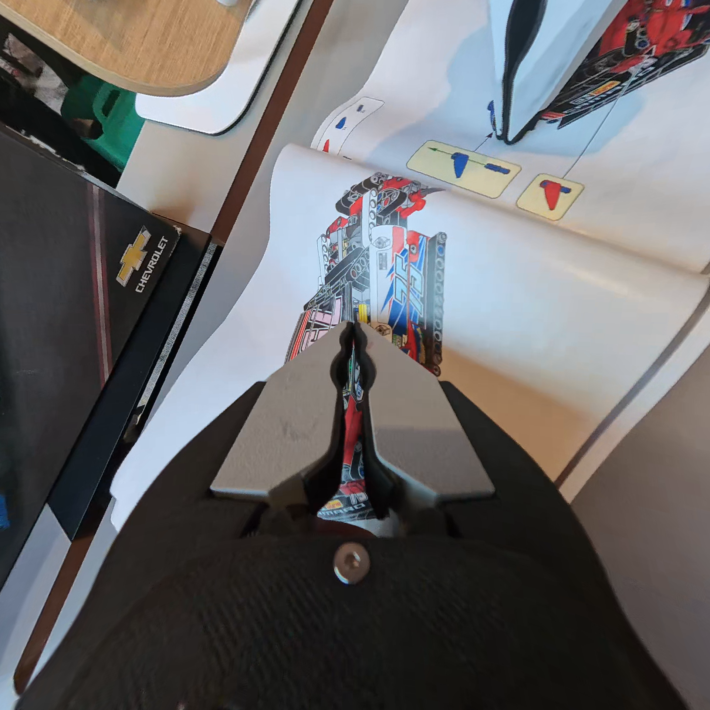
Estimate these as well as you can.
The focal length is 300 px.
Q: Distance, the point at (23,625) to the point at (54,464), in inches? Digits only.
A: 5.0
Q: When you look at this photo, can you tell me which of the two, the point at (23,625) or the wooden board near (134,42), is positioned farther away from the camera that took it?
A: point at (23,625)
Q: What's the distance to the open instruction booklet near (519,292) from the camera position, in inches? Digits only.
A: 4.4
